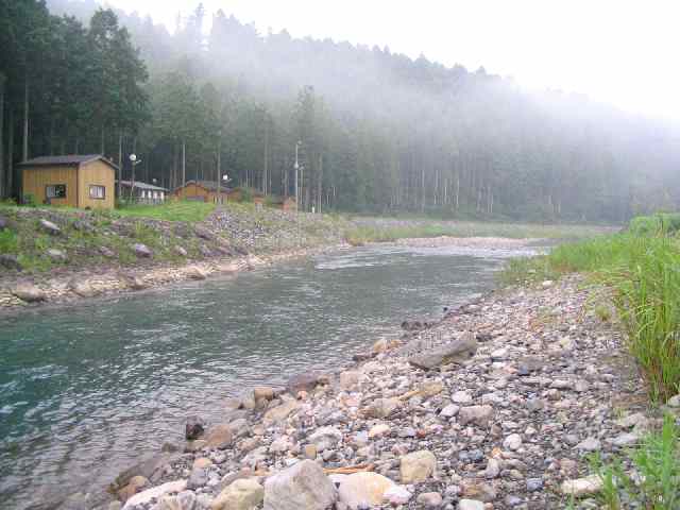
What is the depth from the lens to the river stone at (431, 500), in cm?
409.8
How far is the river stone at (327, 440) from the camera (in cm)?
590.6
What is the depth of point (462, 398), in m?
6.13
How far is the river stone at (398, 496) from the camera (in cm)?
421.9
